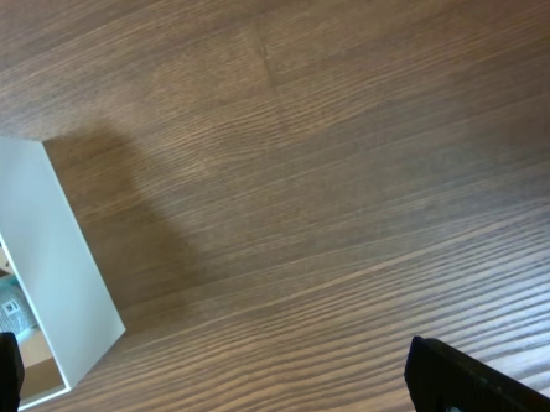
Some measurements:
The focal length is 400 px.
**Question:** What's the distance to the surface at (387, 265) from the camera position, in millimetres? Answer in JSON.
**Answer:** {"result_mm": 343}

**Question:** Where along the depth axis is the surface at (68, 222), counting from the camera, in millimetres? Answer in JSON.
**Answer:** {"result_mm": 321}

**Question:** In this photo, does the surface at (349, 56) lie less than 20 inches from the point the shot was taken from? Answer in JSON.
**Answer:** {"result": true}

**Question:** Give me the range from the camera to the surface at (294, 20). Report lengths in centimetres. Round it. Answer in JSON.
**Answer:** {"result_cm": 33}

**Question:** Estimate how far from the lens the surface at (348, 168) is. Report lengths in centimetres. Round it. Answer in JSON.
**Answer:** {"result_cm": 34}

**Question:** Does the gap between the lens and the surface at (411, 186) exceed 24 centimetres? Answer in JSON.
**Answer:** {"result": true}

